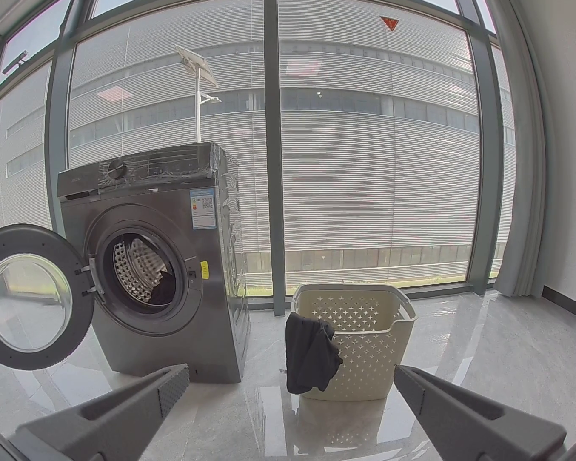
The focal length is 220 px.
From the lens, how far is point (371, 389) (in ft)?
1.935

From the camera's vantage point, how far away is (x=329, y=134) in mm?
1169

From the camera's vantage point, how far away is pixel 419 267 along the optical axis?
1.378m

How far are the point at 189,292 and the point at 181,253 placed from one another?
0.126 meters

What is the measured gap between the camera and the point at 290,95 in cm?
110.5

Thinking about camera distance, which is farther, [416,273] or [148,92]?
[416,273]

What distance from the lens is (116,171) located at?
20.98 inches

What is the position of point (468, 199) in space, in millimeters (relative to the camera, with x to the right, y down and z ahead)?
(1260, -251, 1296)

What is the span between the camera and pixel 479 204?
1291 mm

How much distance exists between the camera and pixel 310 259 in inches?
51.35

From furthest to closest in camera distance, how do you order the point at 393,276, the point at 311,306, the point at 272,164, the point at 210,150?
1. the point at 393,276
2. the point at 272,164
3. the point at 311,306
4. the point at 210,150

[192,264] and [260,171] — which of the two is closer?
[192,264]

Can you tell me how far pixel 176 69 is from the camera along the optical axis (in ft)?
3.505

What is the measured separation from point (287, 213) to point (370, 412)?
3.273ft

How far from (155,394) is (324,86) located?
1.370 metres

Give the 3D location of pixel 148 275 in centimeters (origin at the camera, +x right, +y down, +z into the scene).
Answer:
(-55.4, 16.8, 77.1)

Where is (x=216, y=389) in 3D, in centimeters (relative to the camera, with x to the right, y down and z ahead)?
(-27.1, 58.8, 67.6)

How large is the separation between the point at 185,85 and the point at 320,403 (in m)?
1.662

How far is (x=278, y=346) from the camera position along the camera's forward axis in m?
0.943

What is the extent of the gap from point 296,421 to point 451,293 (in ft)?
4.643

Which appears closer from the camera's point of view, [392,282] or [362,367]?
[362,367]

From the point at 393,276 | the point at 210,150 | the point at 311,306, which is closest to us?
the point at 210,150

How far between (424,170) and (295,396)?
1.403 m
